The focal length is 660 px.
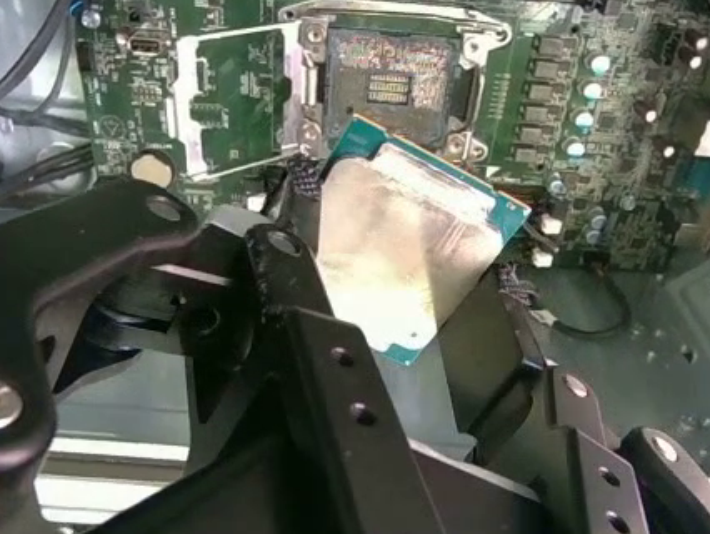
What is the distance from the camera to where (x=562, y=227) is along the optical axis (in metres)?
0.347

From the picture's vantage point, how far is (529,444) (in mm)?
107

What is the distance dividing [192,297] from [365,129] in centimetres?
5.3

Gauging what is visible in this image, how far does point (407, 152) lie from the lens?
0.451ft

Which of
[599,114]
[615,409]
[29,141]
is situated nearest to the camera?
[615,409]

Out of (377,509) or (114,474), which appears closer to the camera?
(377,509)

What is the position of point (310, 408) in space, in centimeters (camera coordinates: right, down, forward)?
(-0.5, 1.6, 7.6)

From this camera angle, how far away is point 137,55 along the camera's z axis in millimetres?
302

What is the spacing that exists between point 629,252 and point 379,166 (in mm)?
264

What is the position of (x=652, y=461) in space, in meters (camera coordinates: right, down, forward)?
(0.048, 0.032, 0.106)

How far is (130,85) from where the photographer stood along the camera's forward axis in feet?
1.016

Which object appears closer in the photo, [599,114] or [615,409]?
[615,409]

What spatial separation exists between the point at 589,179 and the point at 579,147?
0.024 metres

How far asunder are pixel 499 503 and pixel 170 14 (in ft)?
0.883

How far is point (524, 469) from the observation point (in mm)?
102

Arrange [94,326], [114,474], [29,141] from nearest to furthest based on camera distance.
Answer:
[94,326] < [114,474] < [29,141]

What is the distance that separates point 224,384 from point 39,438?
4.6 cm

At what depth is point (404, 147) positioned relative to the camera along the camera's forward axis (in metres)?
0.138

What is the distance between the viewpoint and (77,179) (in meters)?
0.354

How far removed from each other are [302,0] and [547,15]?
10.6 cm

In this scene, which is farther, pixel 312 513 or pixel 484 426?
pixel 484 426

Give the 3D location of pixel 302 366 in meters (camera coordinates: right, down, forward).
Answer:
(-0.007, 0.012, 0.082)

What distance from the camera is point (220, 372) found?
10.8cm
